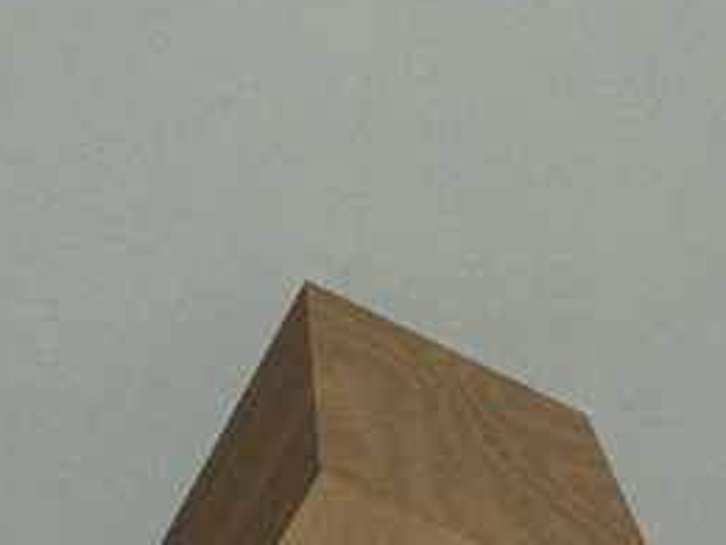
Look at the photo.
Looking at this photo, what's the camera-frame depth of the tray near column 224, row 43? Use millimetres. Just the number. 214
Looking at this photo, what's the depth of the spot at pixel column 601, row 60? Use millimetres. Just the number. 218
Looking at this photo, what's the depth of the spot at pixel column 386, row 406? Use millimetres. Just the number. 196
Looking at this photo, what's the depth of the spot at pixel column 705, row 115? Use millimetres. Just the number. 221
